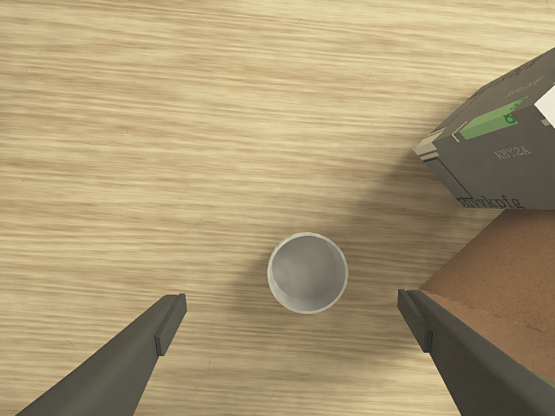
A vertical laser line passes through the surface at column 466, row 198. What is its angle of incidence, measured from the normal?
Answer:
Approximately 90°
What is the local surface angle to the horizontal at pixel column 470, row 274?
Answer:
Approximately 80°
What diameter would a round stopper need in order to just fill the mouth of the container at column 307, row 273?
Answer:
Approximately 4.1 cm
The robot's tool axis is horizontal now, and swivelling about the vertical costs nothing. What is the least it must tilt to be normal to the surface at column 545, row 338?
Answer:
Approximately 0°
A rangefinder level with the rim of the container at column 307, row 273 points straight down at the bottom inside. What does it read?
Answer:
Approximately 1.9 cm
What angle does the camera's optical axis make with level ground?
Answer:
Approximately 88°
